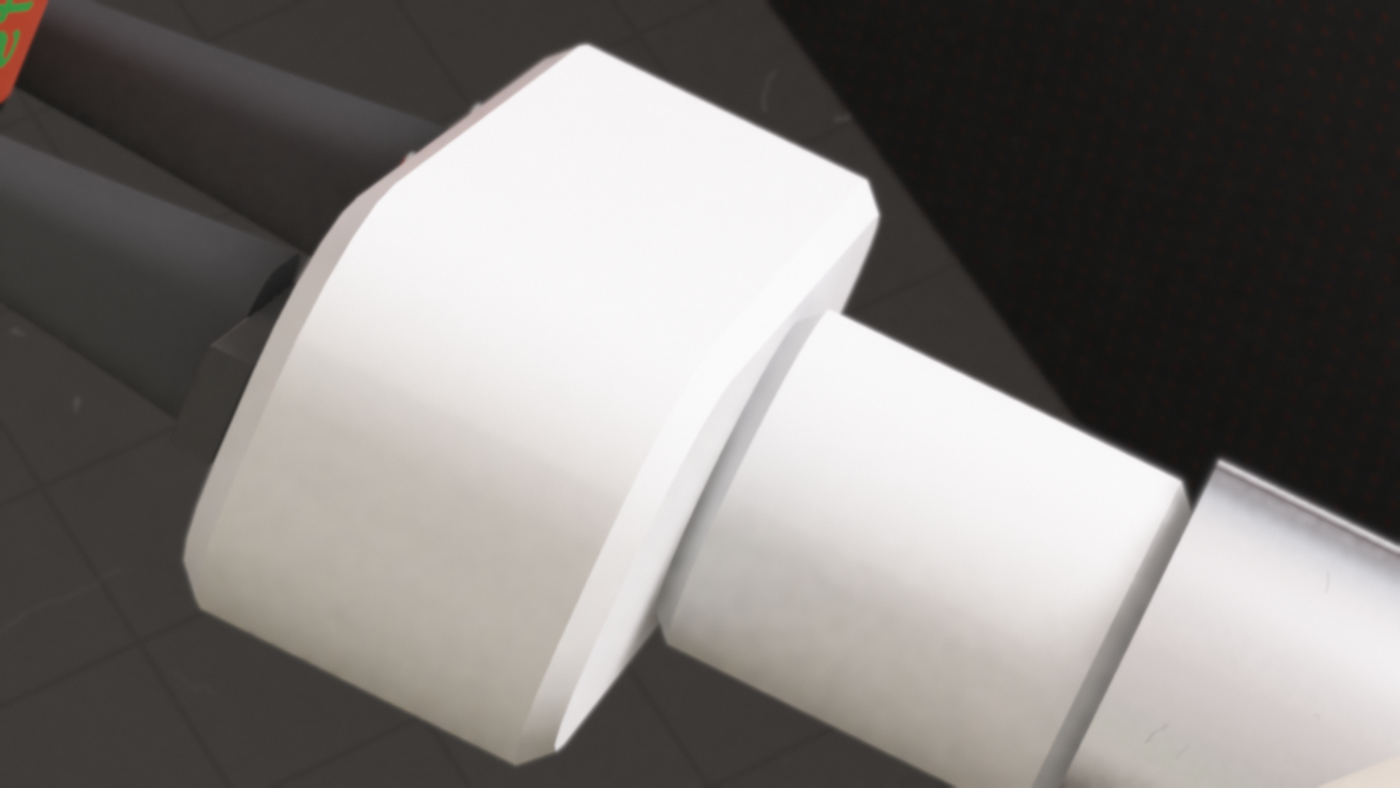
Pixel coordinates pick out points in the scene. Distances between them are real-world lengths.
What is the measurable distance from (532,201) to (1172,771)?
10.1 centimetres

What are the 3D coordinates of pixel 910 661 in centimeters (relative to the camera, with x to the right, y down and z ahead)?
(2.5, 3.2, 67.7)

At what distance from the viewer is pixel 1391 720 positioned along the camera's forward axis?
666 millimetres

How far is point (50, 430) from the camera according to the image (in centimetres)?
111.2

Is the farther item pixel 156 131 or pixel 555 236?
pixel 156 131

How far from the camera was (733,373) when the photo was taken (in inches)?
25.51

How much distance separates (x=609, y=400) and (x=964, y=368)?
510 mm

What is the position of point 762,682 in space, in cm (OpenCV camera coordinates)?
(0.8, 3.5, 69.1)

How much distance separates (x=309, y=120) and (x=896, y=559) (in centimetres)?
10.9

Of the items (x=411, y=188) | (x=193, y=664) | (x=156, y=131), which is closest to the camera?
(x=411, y=188)

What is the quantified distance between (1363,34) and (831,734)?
15.04 inches

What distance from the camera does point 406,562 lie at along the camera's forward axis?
25.03 inches

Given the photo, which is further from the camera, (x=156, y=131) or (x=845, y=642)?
(x=156, y=131)

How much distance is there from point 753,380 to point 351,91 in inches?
19.59

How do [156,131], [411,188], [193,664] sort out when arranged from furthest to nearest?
[193,664] > [156,131] > [411,188]

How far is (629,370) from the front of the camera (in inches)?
25.01

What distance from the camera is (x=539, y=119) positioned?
700mm

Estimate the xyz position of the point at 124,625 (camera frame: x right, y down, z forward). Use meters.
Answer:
(-0.111, 0.045, 1.089)

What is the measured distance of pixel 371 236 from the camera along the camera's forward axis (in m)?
0.639

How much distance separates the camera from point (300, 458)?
0.635m

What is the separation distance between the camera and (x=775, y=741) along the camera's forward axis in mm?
1088

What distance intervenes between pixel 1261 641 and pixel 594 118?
0.111 metres
